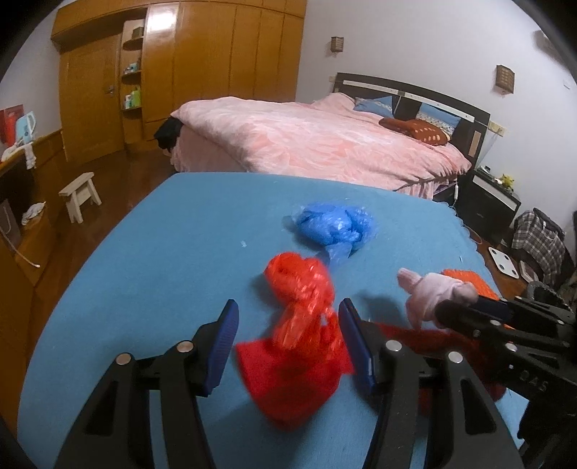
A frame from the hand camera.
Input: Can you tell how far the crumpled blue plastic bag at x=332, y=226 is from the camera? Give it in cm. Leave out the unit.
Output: 23
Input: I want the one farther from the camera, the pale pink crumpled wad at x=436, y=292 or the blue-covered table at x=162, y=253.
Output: blue-covered table
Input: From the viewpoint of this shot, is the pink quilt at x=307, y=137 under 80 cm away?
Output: Yep.
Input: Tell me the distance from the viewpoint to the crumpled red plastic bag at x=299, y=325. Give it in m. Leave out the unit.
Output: 0.14
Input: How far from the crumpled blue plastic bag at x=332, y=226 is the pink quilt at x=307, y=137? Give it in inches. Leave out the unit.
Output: 17
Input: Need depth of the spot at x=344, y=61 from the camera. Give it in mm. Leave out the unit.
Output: 2047
